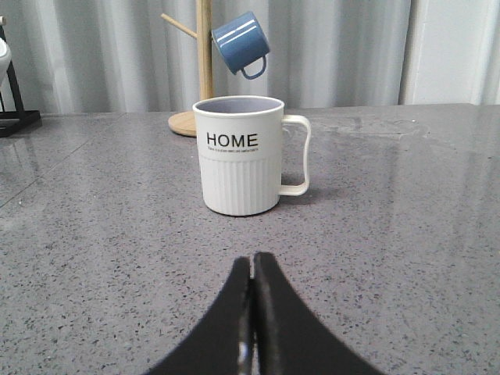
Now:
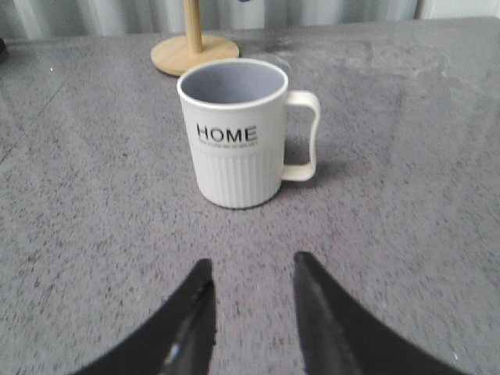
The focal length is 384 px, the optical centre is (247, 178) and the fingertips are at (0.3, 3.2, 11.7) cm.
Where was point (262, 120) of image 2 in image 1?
[262, 128]
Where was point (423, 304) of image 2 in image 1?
[407, 279]
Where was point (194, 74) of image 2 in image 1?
[206, 102]
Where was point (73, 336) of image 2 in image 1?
[82, 297]
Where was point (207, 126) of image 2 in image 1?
[215, 133]
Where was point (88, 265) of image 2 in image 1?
[100, 251]
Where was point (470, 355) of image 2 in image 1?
[452, 312]
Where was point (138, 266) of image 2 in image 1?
[146, 252]
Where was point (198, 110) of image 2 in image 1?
[208, 119]
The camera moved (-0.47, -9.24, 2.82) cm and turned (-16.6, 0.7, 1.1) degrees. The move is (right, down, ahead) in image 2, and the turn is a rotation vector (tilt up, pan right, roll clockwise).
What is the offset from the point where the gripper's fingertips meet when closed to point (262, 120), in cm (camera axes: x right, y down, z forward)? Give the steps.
Match in image 1: (262, 128)
Lens distortion: small
Corrected for the turn = (262, 128) rotated by (16.6, -0.7, -1.1) degrees = (256, 7)
Shift in y = 7 - 120 = -113 px
Pixels from centre = 7 - 178 = -171 px
Depth = (focal length * move down - pixels from centre * move ahead) / shift = (384 * (-9.24) - (-171) * 2.82) / (-113) = (-3548.16 - (-482.22)) / (-113) = -3065.94 / (-113) = 27.1 cm
Right of the camera = (x - centre x) * depth / focal length = (262 - 247) * 27.1 / 384 = 1.1 cm
Down from the camera = (y - centre y) * depth / focal length = (120 - 178) * 27.1 / 384 = -4.1 cm
Offset = (right, down, depth) - fingertips = (1.1, -4.1, 27.1) - (0.3, 3.2, 11.7) = (0.8, -7.3, 15.4) cm
Between the fingers? no
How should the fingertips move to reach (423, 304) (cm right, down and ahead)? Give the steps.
Match in image 1: (407, 279)
Lens distortion: small
Corrected for the turn = (407, 279) rotated by (16.6, -0.7, -1.1) degrees = (397, 162)
Shift in y = 162 - 304 = -142 px
Pixels from centre = 162 - 178 = -16 px
Depth = (focal length * move down - pixels from centre * move ahead) / shift = (384 * (-9.24) - (-16) * 2.82) / (-142) = (-3548.16 - (-45.12)) / (-142) = -3503.04 / (-142) = 24.7 cm
Right of the camera ≈ 11.1 cm
Down from the camera ≈ 8.0 cm
Offset = (right, down, depth) - fingertips = (11.1, 8.0, 24.7) - (0.3, 3.2, 11.7) = (10.8, 4.8, 13.0) cm
Between the fingers? no
